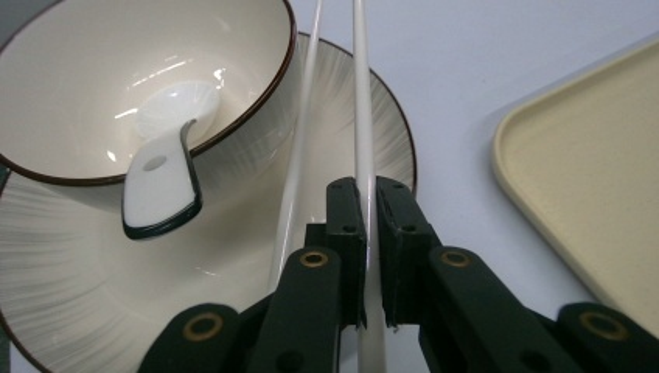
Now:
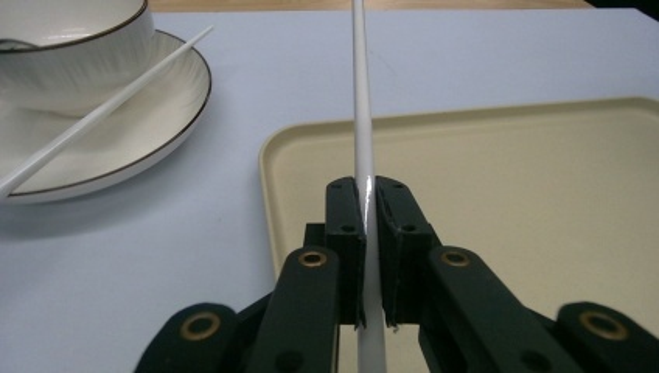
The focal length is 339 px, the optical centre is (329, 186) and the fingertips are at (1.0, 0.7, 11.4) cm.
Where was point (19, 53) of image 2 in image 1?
[209, 148]
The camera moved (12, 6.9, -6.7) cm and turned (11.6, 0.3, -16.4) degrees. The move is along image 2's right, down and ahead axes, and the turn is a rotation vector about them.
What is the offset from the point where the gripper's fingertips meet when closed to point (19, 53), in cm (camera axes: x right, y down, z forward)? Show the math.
Match in image 1: (209, 148)
Lens distortion: small
Without the rotation = (209, 148) rotated by (-11.6, -0.3, 16.4) degrees = (214, 184)
Disparity in x = 214 − 19 = 195 px
Pixels from centre = 214 − 329 = -115 px
Depth = (focal length × move right − pixels from centre × move ahead) ÷ disparity = (339 × 12 − (-115) × (-6.7)) ÷ 195 = (4068 − 770.5) ÷ 195 = 3297.5 ÷ 195 = 16.9 cm
Right of the camera ≈ -15.6 cm
Down from the camera ≈ -6.7 cm
Offset = (right, down, depth) − fingertips = (-15.6, -6.7, 16.9) − (1.0, 0.7, 11.4) = (-16.6, -7.4, 5.5) cm
Would closing now pinch that exact spot? no
